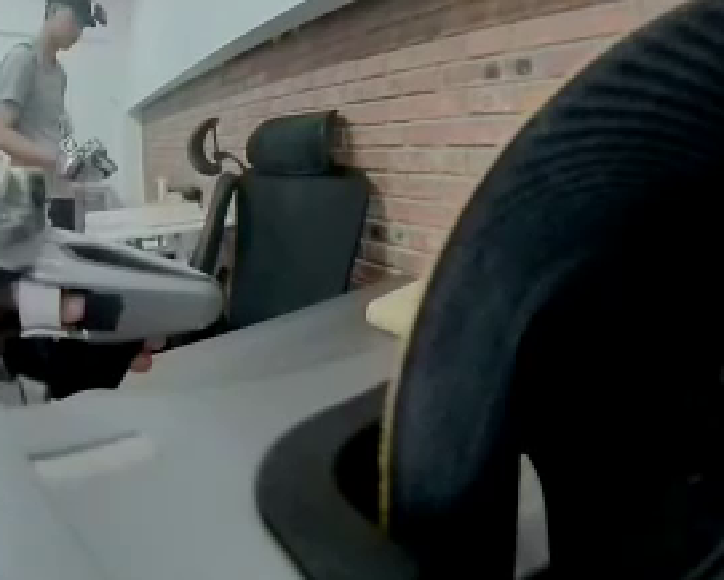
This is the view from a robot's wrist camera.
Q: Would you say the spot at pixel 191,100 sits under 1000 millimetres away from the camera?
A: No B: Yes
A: A
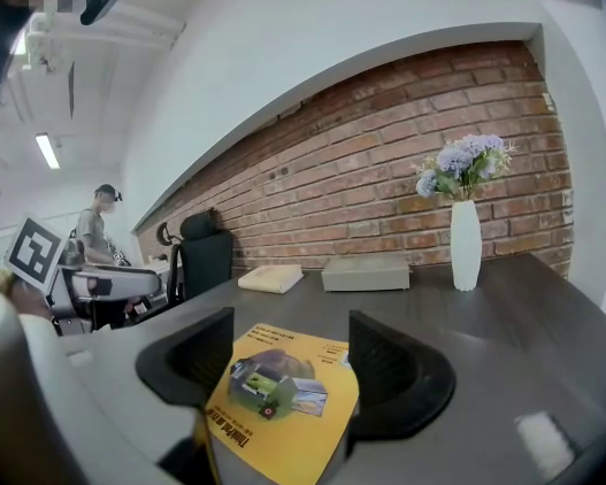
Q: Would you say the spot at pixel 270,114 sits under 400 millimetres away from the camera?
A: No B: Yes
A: A
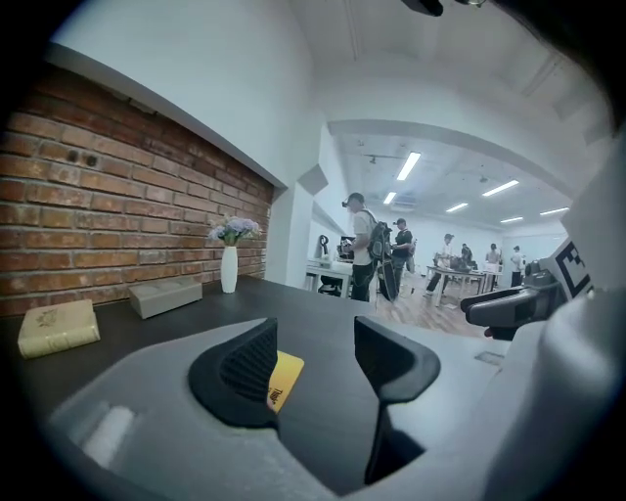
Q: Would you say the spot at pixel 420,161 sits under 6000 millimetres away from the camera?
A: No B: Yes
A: B
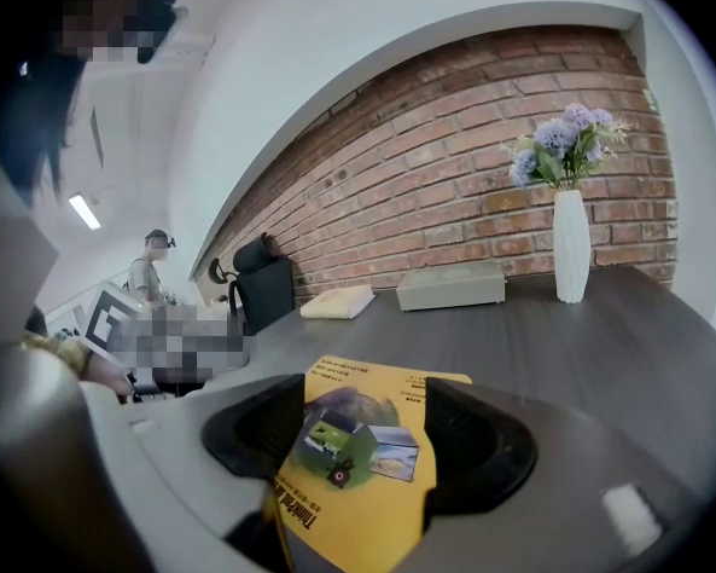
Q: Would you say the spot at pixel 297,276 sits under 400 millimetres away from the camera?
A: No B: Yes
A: A
